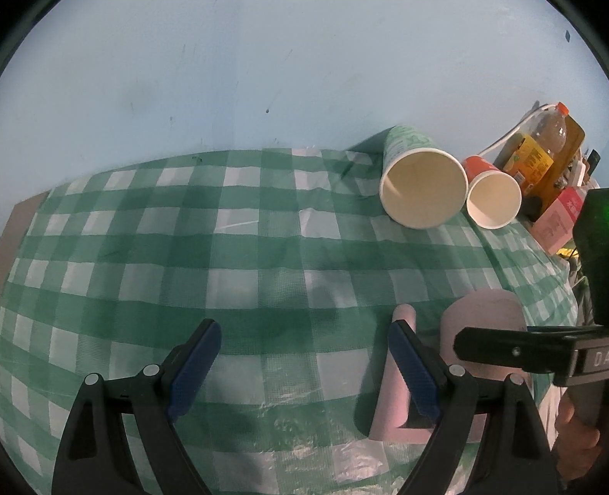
Relative to the camera, is point x=336, y=291 nearer than point x=405, y=408?
[1] Yes
[2] No
[2]
Please compute the straight-line distance between point x=163, y=193 and point x=271, y=172.
[1] 2.8 cm
[2] 10.7 cm
[3] 4.4 cm
[4] 6.9 cm
[2]
Tell which is farther away: point x=404, y=407 or point x=163, y=193.
[1] point x=163, y=193
[2] point x=404, y=407
[1]
